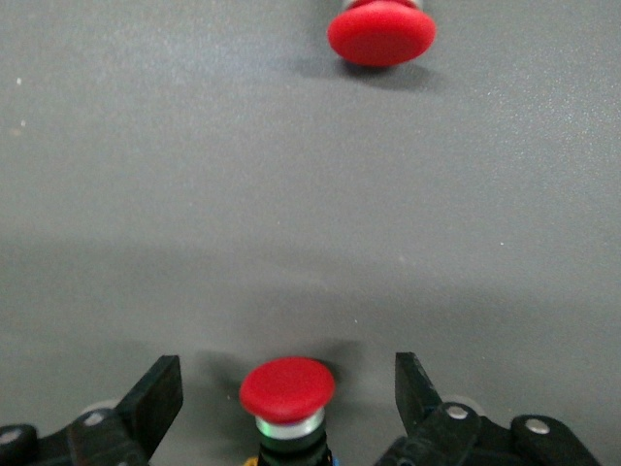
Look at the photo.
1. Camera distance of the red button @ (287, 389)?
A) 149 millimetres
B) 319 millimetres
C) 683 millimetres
A)
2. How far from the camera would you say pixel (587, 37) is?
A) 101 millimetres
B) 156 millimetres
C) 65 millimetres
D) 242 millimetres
B)
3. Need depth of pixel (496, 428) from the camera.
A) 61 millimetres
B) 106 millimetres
B)
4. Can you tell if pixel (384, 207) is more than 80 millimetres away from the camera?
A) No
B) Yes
B)
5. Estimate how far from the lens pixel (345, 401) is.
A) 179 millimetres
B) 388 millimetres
A)
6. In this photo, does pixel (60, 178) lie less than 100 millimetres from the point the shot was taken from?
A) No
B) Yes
A)
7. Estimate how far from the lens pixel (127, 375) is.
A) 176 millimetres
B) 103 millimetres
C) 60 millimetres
A)
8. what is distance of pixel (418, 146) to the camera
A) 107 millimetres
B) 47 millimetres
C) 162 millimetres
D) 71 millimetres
C)
